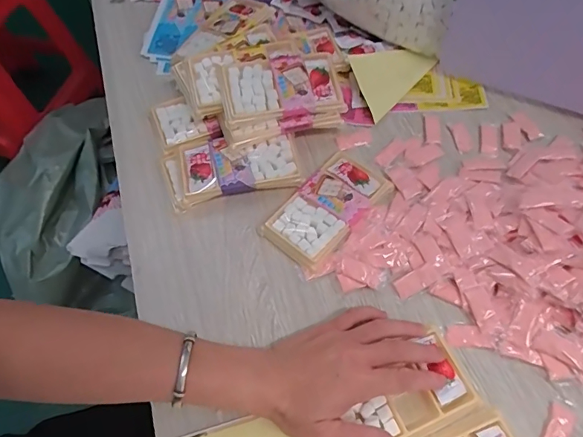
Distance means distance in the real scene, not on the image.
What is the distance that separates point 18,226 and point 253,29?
2.452 feet

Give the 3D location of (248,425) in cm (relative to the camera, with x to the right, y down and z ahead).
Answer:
(-3.7, 17.8, 38.9)

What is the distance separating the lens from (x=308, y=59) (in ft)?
1.780

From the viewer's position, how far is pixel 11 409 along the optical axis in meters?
0.458

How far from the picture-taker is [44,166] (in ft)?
3.363

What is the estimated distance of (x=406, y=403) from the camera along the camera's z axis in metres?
0.390

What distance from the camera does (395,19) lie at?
578 mm

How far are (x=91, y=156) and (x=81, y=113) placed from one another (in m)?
0.203

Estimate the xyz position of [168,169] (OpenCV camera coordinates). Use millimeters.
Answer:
(-142, -56, 521)

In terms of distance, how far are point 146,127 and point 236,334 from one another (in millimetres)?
297

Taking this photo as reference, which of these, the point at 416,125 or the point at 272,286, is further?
the point at 416,125

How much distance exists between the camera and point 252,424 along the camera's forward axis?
1.276ft

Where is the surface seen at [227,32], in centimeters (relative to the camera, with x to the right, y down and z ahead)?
(-8.5, -24.9, 60.3)

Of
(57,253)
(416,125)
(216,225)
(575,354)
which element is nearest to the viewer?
(575,354)

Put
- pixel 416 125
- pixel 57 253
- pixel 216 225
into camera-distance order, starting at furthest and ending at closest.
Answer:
pixel 57 253 → pixel 416 125 → pixel 216 225

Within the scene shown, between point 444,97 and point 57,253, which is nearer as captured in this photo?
point 444,97

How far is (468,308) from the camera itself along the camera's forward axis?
430 millimetres

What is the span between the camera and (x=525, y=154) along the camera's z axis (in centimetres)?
52.1

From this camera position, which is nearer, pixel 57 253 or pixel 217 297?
pixel 217 297

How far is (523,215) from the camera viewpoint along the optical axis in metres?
0.450

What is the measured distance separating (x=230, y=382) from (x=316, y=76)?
35.5 cm

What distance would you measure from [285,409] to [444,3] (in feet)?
1.646
